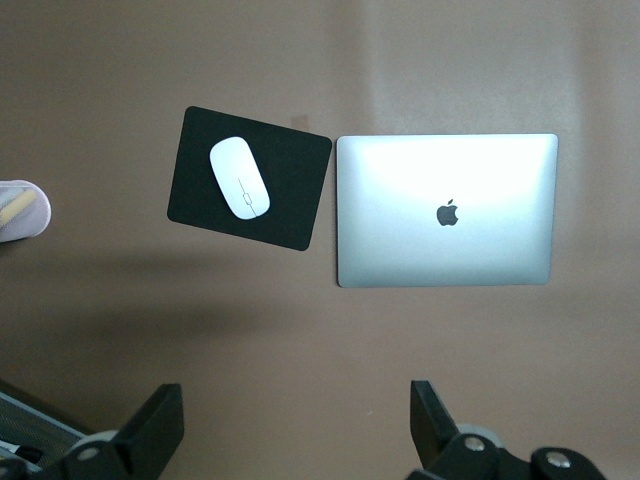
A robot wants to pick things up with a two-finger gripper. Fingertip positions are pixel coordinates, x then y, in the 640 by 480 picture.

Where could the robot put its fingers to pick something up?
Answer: [[216, 189], [267, 169]]

